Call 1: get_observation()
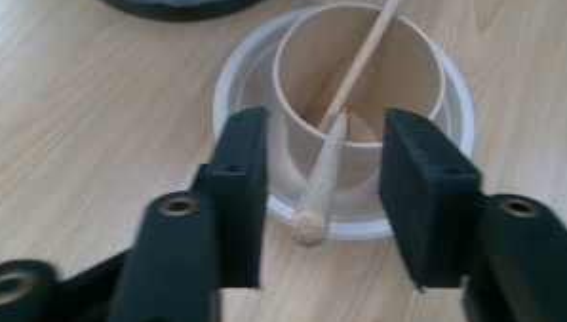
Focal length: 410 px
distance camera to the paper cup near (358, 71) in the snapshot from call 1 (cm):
19.4
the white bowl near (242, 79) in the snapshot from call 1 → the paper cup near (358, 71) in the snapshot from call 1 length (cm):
6.6
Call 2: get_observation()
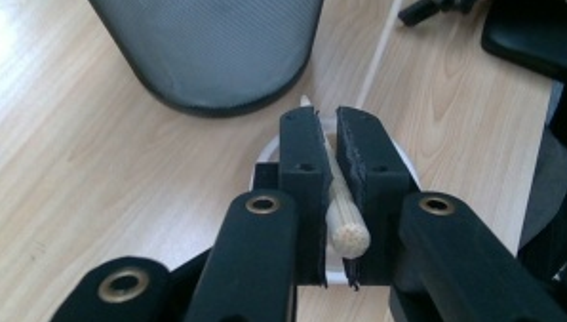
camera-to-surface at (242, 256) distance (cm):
6.4
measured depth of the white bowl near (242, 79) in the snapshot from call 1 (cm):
22.5
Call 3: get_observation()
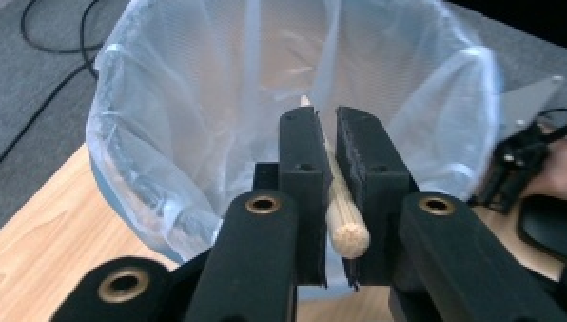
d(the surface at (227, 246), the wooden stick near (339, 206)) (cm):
3.2
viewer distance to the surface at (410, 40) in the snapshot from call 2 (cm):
44.0
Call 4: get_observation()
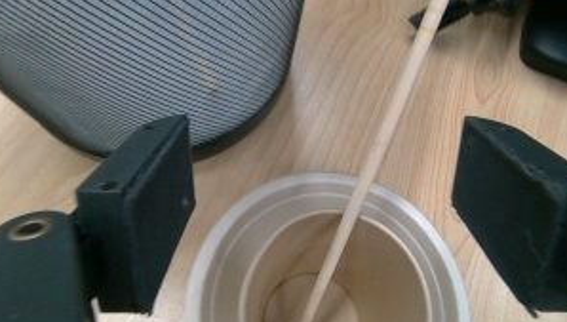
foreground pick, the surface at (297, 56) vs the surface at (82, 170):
surface at (82, 170)
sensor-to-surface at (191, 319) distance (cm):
19.1
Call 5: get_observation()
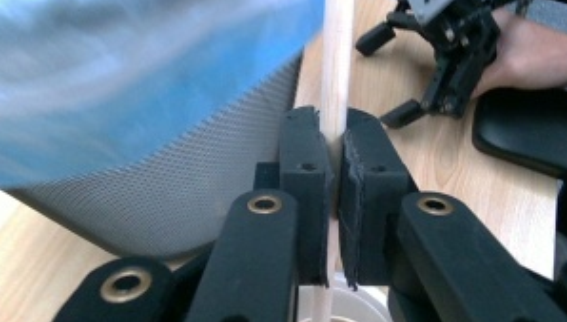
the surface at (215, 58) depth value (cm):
11.7
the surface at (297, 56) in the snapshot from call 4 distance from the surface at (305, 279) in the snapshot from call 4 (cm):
16.6
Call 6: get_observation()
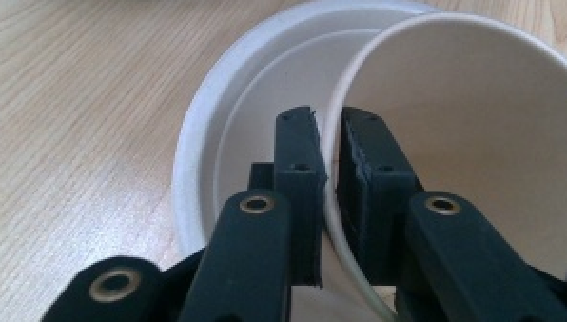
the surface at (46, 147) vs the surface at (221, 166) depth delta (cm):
3.1
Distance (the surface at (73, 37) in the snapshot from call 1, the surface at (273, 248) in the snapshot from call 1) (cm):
19.6
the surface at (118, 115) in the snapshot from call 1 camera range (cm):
25.7
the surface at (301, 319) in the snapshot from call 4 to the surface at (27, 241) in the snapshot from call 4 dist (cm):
17.9
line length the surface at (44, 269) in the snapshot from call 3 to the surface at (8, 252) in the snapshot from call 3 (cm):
4.7
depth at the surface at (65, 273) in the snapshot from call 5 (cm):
32.8
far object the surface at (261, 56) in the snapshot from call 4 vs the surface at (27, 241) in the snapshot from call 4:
surface at (261, 56) in the snapshot from call 4
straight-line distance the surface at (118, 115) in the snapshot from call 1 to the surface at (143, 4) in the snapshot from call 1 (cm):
7.8
